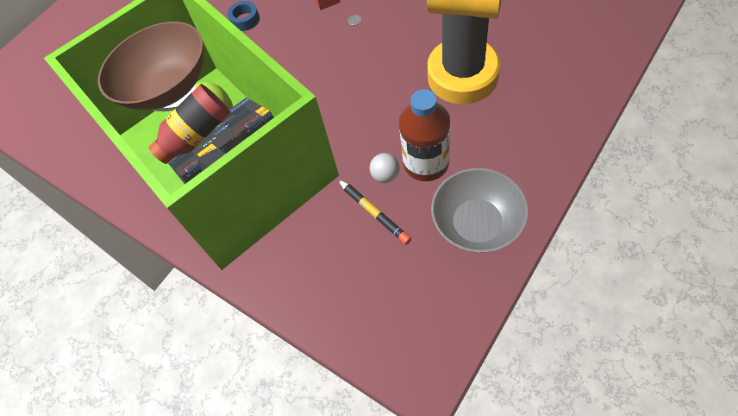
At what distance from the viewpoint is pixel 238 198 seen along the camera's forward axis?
67.3 cm

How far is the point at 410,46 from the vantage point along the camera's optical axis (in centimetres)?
89.5

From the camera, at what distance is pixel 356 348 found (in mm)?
682

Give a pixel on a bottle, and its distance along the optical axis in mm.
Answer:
(425,137), 694 mm

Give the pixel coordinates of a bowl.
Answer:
(479, 210)

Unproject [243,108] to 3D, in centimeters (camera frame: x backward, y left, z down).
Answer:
(-77.9, 16.8, -13.4)

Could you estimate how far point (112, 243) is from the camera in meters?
1.442

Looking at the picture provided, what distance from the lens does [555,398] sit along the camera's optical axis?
1421mm

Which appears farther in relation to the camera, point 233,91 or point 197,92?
point 233,91

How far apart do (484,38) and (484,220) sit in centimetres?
23.9

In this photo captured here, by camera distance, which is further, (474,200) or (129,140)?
(129,140)

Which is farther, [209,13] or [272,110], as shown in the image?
[272,110]

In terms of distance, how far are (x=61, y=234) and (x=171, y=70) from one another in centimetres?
127.1

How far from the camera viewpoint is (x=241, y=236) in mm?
731

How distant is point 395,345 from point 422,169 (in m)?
0.226

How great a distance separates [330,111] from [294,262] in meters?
0.241

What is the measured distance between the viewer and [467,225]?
2.415 ft

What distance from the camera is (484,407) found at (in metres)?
1.429

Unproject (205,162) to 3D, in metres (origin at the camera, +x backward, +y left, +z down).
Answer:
(-0.696, 0.196, -0.054)
